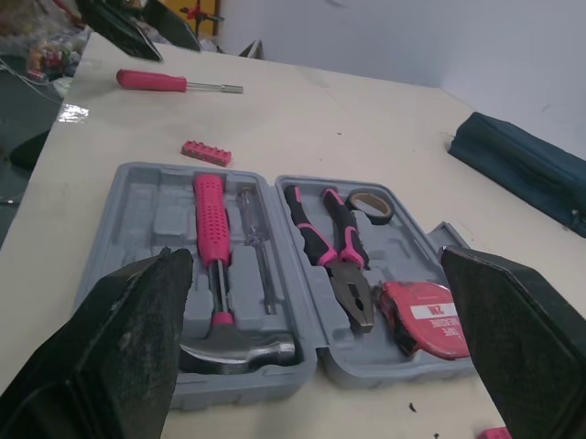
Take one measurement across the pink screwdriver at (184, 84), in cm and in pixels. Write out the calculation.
Physical size ≈ 17.2 cm
Endpoints: (116, 78), (243, 90)
Size in pixels = √((243 − 116)² + (90 − 78)²) = 128 px
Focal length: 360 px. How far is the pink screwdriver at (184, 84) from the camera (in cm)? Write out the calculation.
Distance from the camera = focal length × physical size / size in pixels = 360 × 17.2 / 128 = 48.4 cm
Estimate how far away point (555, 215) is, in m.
0.443
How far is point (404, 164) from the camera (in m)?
0.471
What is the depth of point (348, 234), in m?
0.281
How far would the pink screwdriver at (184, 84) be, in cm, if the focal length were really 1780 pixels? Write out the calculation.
Distance from the camera = focal length × physical size / size in pixels = 1780 × 17.2 / 128 = 239.2 cm
